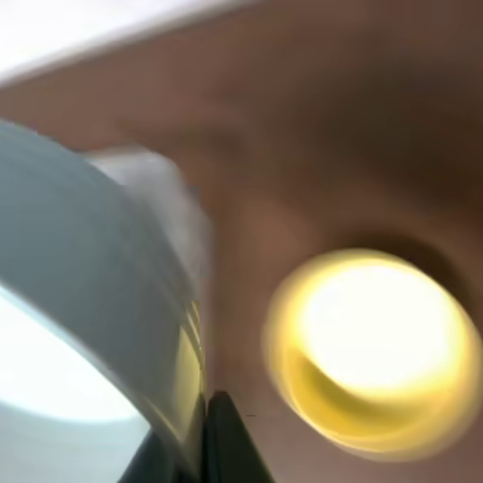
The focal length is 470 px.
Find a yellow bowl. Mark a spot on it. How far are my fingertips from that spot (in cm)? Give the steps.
Where the fingertips would meet: at (194, 430), depth ≈ 9.5 cm
Yellow bowl: at (391, 399), depth ≈ 32.3 cm
Forward = object depth - fingertip depth = 32.3 - 9.5 = 22.8 cm
Right of the fingertips ≈ 13.6 cm
Down from the fingertips ≈ 6.3 cm
Distance = √(forward² + right² + down²) = √(22.8² + 13.6² + 6.3²) = 27.3 cm
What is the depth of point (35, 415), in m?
0.159
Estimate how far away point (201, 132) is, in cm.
44.6
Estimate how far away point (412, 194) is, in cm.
35.4
